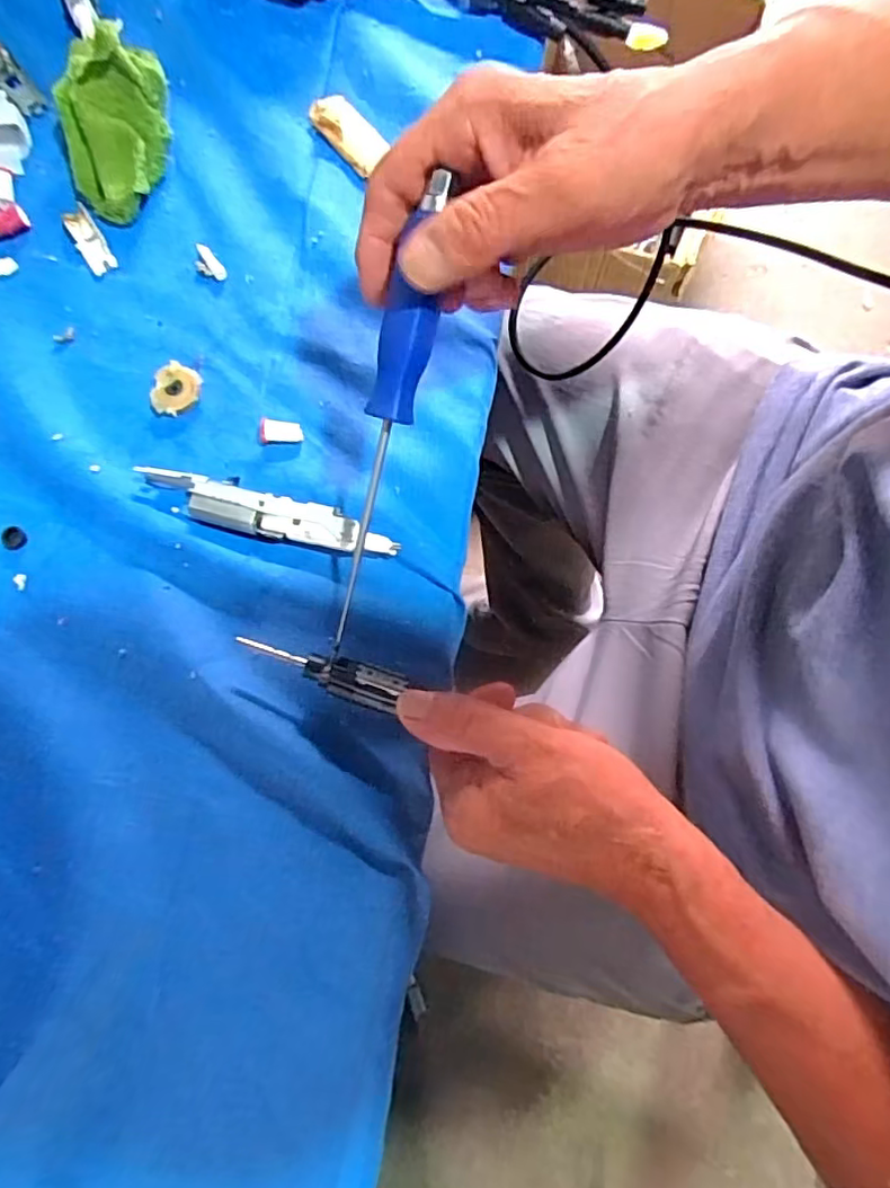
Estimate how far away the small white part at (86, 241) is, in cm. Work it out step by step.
Endpoints: (70, 212), (108, 272)
Real size ≈ 3.8 cm
Apparent size = sqrt((108 - 70)^2 + (272 - 212)^2) = 71 px
Focal length ≈ 670 px
Depth = focal length * real size / apparent size = 670 * 3.8 / 71 = 35.9 cm
